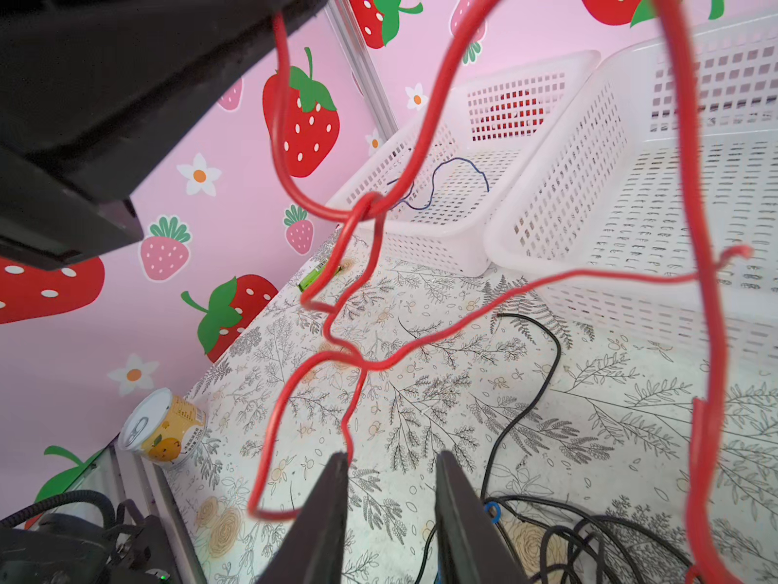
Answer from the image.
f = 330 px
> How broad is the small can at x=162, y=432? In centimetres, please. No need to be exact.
9 centimetres
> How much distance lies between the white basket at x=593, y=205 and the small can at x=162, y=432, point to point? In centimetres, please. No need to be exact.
56 centimetres
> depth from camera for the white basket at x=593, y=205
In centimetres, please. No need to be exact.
37 centimetres
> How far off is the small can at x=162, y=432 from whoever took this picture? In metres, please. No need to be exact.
0.39 metres
